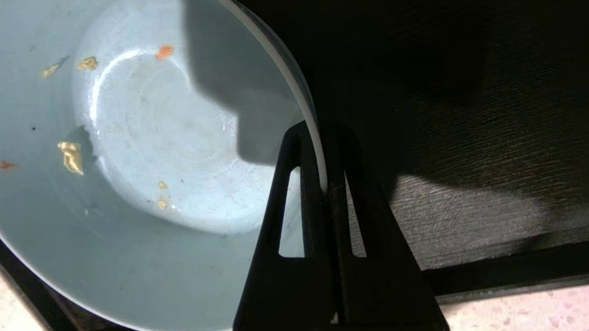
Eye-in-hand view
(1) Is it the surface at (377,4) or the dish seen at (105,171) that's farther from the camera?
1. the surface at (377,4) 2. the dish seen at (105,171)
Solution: 2.
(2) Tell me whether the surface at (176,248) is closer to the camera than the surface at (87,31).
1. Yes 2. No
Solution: 2.
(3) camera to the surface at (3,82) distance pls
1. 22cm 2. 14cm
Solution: 2.
